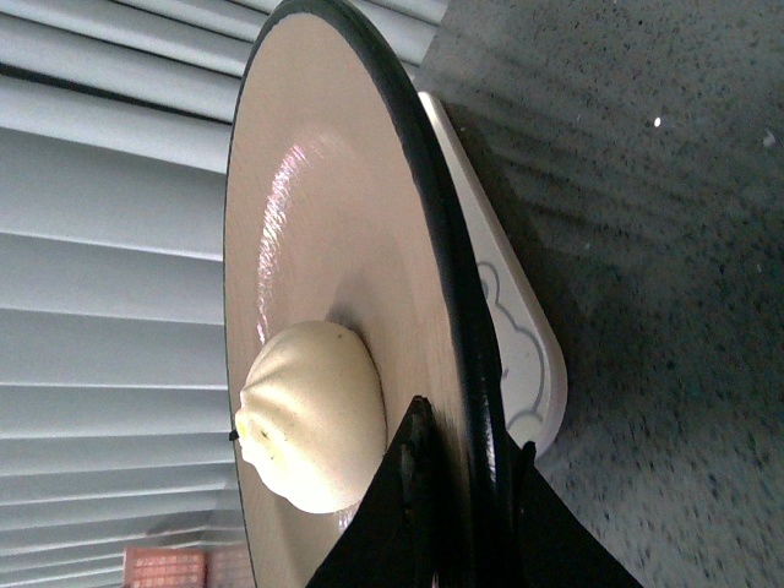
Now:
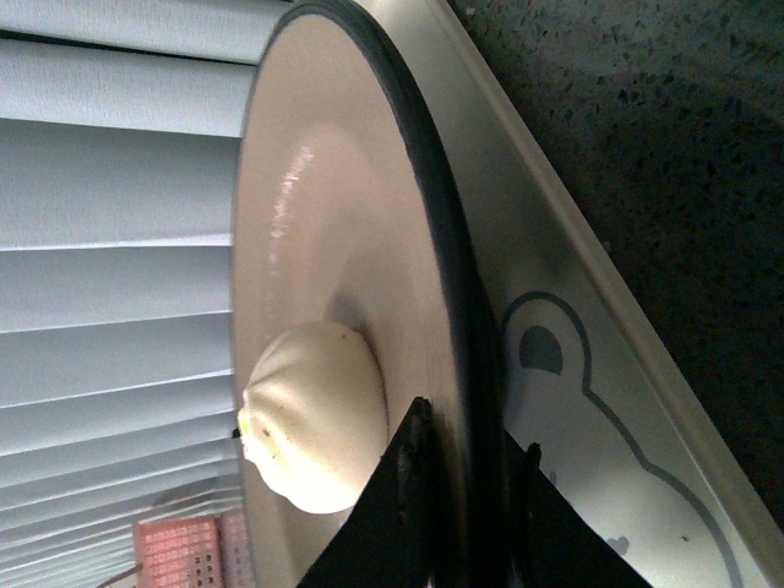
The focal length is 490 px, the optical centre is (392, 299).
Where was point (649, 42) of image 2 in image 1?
[544, 144]
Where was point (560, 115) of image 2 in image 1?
[509, 175]
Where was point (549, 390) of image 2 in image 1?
[494, 310]
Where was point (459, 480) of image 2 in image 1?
on the gripper
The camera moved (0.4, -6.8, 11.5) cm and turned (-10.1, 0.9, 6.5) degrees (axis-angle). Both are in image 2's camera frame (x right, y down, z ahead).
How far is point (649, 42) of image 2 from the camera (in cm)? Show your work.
Same point in image 1: (544, 144)
Lens distortion: small
With the camera's turn undone = (544, 144) rotated by (10.1, -0.9, -6.5) degrees = (522, 26)
Shift in x = 522 - 649 = -127 px
Pixels from centre = 522 - 392 = 130 px
Depth = (focal length · move right - pixels from centre · move ahead) / shift = (490 · 0.4 - 130 · 11.5) / (-127) = (196 - 1495) / (-127) = -1299 / (-127) = 10.2 cm
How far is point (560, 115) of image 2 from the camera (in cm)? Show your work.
Same point in image 1: (509, 175)
Lens distortion: small
With the camera's turn undone = (509, 175) rotated by (10.1, -0.9, -6.5) degrees = (488, 65)
Shift in x = 488 - 560 = -72 px
Pixels from centre = 488 - 392 = 96 px
Depth = (focal length · move right - pixels from centre · move ahead) / shift = (490 · 0.4 - 96 · 11.5) / (-72) = (196 - 1104) / (-72) = -908 / (-72) = 12.6 cm
